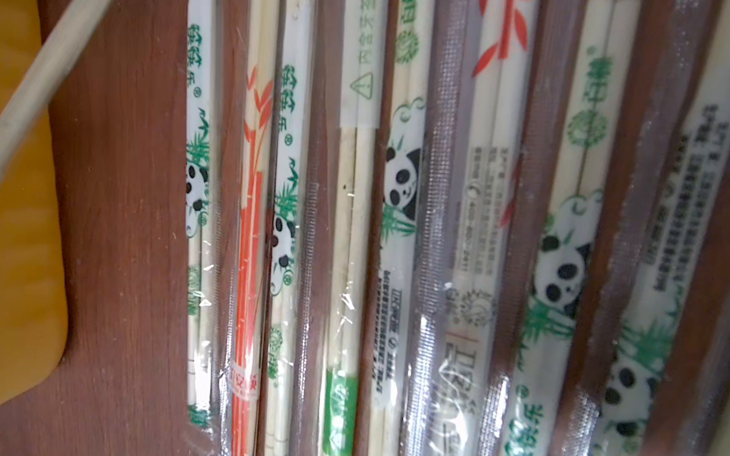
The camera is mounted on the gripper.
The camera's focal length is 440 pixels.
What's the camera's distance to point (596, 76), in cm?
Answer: 10.8
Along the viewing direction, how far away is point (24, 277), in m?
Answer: 0.166
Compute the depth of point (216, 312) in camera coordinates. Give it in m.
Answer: 0.155
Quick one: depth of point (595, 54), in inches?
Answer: 4.2
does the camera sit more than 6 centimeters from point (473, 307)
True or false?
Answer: true
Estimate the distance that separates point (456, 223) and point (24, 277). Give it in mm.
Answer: 177
